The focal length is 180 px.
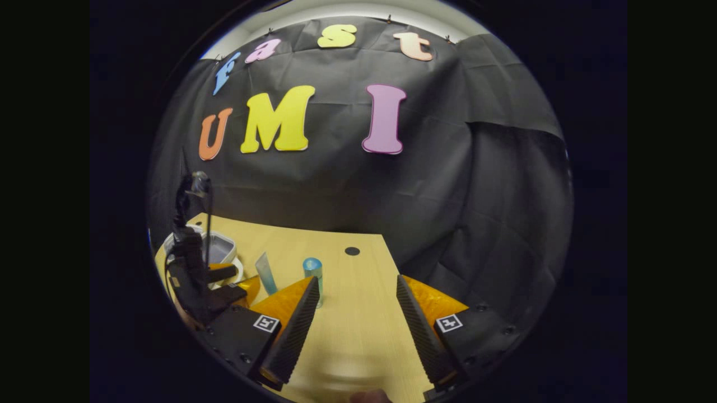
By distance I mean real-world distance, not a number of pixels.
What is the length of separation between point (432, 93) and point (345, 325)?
1.018 m

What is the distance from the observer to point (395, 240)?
86.6cm

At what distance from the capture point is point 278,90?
563 millimetres

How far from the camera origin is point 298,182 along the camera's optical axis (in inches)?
29.00

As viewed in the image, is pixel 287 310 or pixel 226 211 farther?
pixel 226 211

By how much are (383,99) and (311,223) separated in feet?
2.272

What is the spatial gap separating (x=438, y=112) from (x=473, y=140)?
9.25 inches

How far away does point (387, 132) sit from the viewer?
0.661 metres

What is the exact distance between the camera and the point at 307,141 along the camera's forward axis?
0.669 m

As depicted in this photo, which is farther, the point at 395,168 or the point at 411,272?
the point at 411,272

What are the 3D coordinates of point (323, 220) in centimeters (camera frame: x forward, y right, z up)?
(81.0, -14.2, -0.7)

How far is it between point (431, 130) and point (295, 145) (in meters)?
0.579

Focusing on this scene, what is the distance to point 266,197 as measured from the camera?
0.758 metres

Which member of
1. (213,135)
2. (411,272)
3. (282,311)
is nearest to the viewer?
(282,311)

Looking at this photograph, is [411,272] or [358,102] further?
[411,272]

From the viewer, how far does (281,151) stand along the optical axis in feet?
2.236

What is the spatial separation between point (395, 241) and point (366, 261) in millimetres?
280

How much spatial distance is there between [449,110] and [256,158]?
2.969 feet

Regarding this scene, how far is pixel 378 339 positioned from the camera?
0.327 m

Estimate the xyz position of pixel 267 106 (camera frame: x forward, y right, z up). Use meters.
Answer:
(0.591, -0.384, 0.557)

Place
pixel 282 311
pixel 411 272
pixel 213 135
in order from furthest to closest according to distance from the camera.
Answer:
1. pixel 411 272
2. pixel 213 135
3. pixel 282 311

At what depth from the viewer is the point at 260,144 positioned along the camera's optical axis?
662 mm

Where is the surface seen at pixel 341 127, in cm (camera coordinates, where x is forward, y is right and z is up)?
(65.2, -5.6, 41.1)
